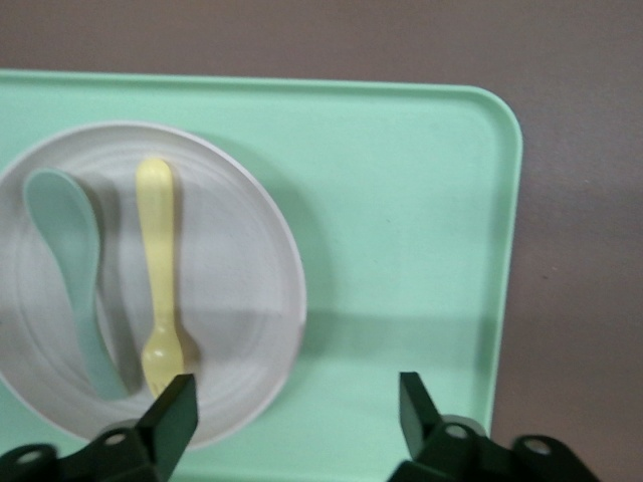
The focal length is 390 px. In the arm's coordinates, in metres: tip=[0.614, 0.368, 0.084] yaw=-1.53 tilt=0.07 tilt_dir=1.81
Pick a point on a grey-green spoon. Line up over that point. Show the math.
Grey-green spoon: at (58, 206)
Spot straight below the gripper: (314, 320)
Gap right in the image ≈ -0.141 m
Gap up in the image ≈ 0.075 m
Image right, in the arm's axes = (cos(yaw), sin(yaw)) = (cos(-1.53), sin(-1.53)) = (0.041, -0.999)
Image up, in the arm's axes = (-sin(yaw), cos(yaw)) = (0.999, 0.041)
Move = gap right × image right + gap up × image up = -0.141 × (0.041, -0.999) + 0.075 × (0.999, 0.041) = (0.069, 0.144) m
Target = tip + move = (0.614, 0.368) + (0.069, 0.144) = (0.683, 0.512) m
Length of the move = √(0.069² + 0.144²) = 0.160 m
Lined up before the move (within 0.02 m)? 0.160 ≥ 0.02, so no
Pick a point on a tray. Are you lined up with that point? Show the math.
Tray: at (392, 178)
Spot straight below the gripper: (314, 320)
Gap right in the image ≈ 0.049 m
Gap up in the image ≈ 0.088 m
Image right, in the arm's axes = (cos(yaw), sin(yaw)) = (cos(-1.53), sin(-1.53)) = (0.041, -0.999)
Image up, in the arm's axes = (-sin(yaw), cos(yaw)) = (0.999, 0.041)
Move = gap right × image right + gap up × image up = 0.049 × (0.041, -0.999) + 0.088 × (0.999, 0.041) = (0.090, -0.045) m
Target = tip + move = (0.614, 0.368) + (0.090, -0.045) = (0.704, 0.323) m
Length of the move = √(0.090² + (-0.045)²) = 0.101 m
Lined up (within 0.02 m)? 0.101 ≥ 0.02, so no
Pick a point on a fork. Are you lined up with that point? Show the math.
Fork: at (162, 356)
Spot straight below the gripper: (314, 320)
Gap right in the image ≈ -0.092 m
Gap up in the image ≈ -0.017 m
Image right, in the arm's axes = (cos(yaw), sin(yaw)) = (cos(-1.53), sin(-1.53)) = (0.041, -0.999)
Image up, in the arm's axes = (-sin(yaw), cos(yaw)) = (0.999, 0.041)
Move = gap right × image right + gap up × image up = -0.092 × (0.041, -0.999) + (-0.017) × (0.999, 0.041) = (-0.021, 0.091) m
Target = tip + move = (0.614, 0.368) + (-0.021, 0.091) = (0.593, 0.459) m
Length of the move = √((-0.021)² + 0.091²) = 0.093 m
Lined up (within 0.02 m)? 0.093 ≥ 0.02, so no
